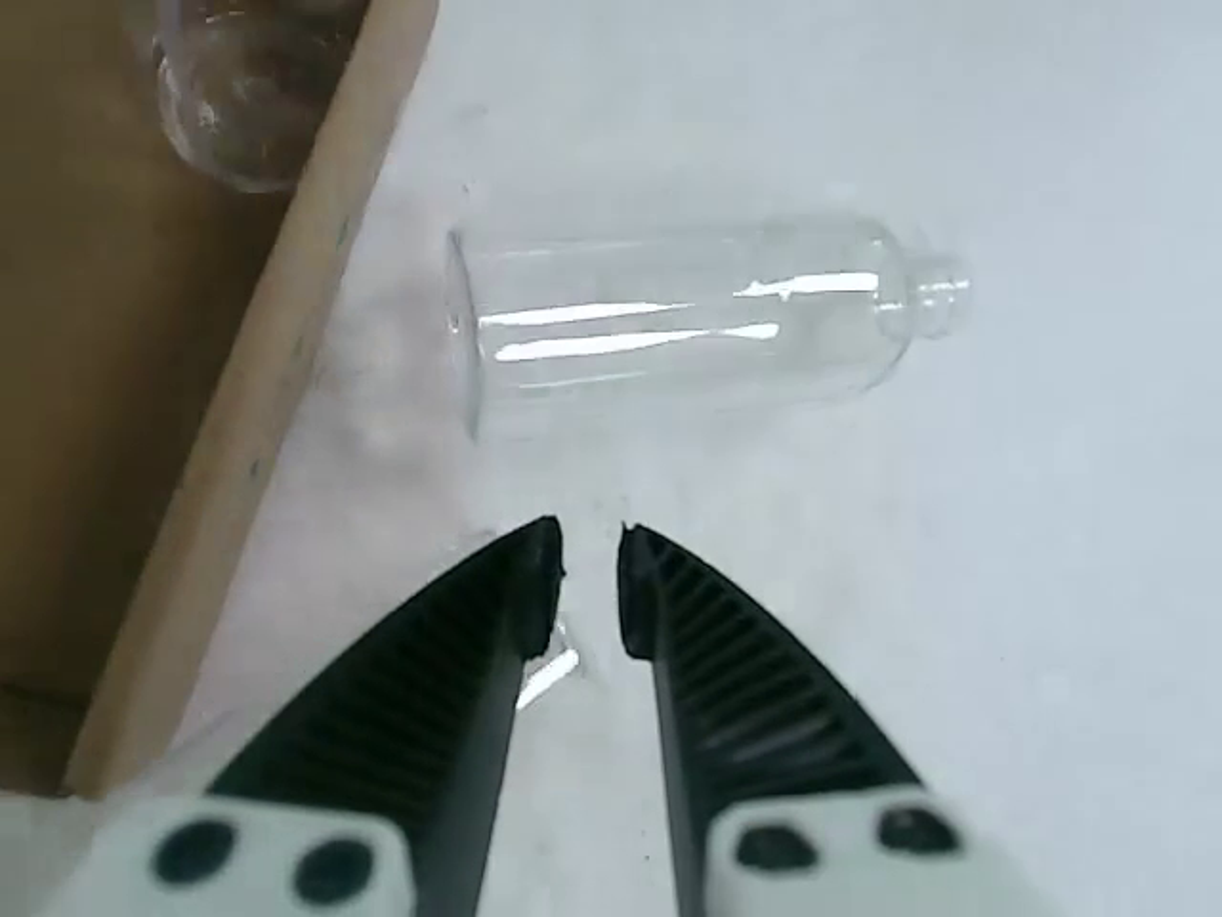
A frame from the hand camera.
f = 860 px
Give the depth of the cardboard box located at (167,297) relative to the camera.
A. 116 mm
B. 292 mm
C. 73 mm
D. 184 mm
D
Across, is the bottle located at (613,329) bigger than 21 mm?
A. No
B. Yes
B
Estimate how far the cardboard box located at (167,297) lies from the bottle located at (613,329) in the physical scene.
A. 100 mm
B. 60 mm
A
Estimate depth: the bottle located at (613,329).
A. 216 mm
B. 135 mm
A
